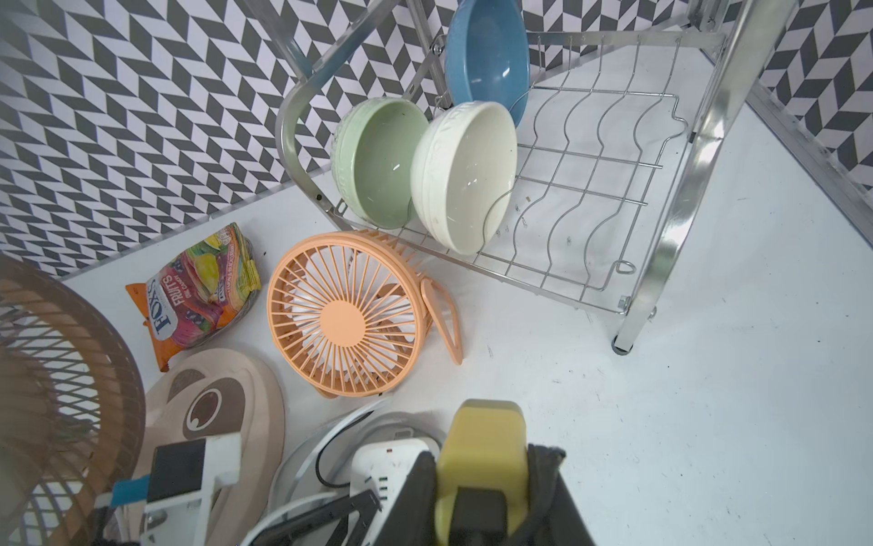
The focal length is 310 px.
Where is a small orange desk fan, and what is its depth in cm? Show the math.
Location: (353, 305)
Edges: (332, 233), (387, 389)
Size in pixels = √((387 − 332)² + (389 − 233)²) = 165 px
Actual size ≈ 12.3 cm
Depth = focal length × actual size / size in pixels = 310 × 12.3 / 165 = 23.1 cm
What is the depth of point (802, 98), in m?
0.307
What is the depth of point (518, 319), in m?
0.290
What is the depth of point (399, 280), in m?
0.224
